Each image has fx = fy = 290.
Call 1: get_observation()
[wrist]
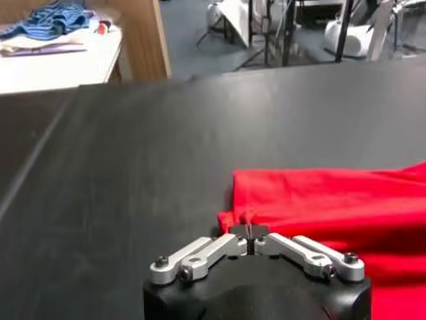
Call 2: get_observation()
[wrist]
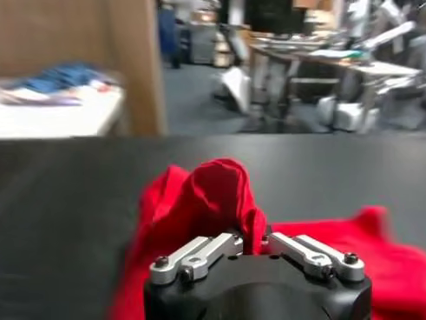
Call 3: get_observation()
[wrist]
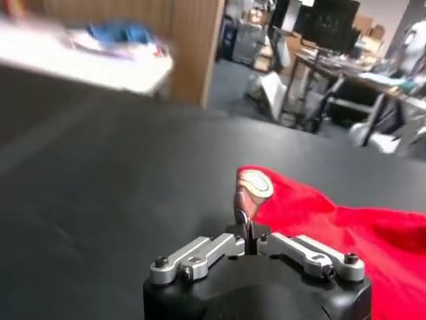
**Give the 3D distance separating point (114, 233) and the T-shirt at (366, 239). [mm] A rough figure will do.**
256 mm

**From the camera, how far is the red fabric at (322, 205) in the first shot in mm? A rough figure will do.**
289 mm

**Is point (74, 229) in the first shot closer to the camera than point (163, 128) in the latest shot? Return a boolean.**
true

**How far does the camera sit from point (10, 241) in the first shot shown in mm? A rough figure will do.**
304 mm

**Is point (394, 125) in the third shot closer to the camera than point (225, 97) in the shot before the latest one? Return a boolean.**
true

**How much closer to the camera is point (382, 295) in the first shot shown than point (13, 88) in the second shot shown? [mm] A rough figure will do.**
575 mm

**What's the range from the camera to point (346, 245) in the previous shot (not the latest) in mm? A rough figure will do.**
309 mm

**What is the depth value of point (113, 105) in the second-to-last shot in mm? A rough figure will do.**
900 mm

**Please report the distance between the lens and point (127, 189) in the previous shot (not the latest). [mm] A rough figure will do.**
448 mm

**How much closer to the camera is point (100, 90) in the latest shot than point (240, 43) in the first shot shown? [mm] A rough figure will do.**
2604 mm

